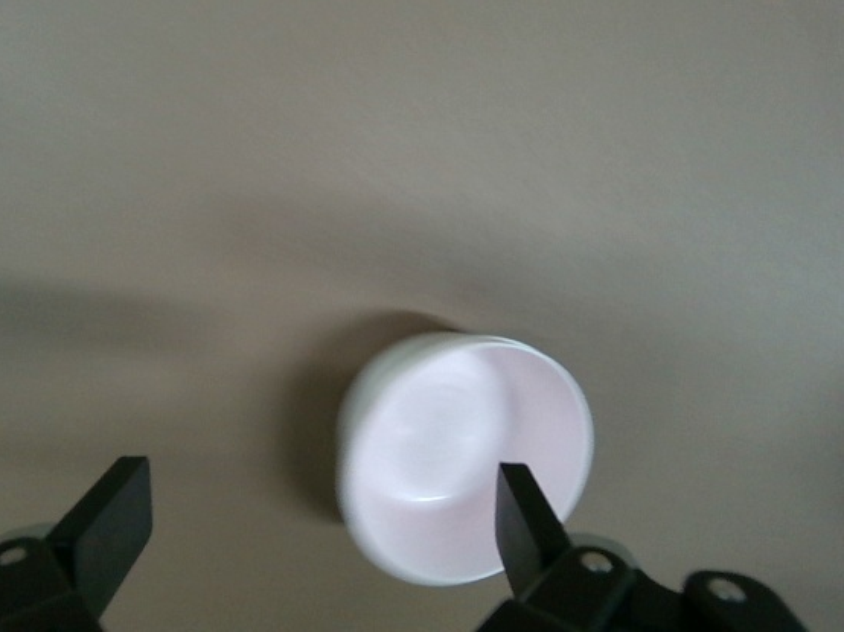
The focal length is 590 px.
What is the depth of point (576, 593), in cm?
9.6
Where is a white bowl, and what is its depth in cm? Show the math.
Location: (450, 404)
Edge pixels: (464, 335), (464, 582)
Size in the image = 582 - 335 = 247 px
Real size: about 11.8 cm
Distance from the camera = focal length * real size / size in the image = 590 * 11.8 / 247 = 28.2 cm
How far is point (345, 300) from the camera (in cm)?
28.2
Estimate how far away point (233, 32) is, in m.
0.248
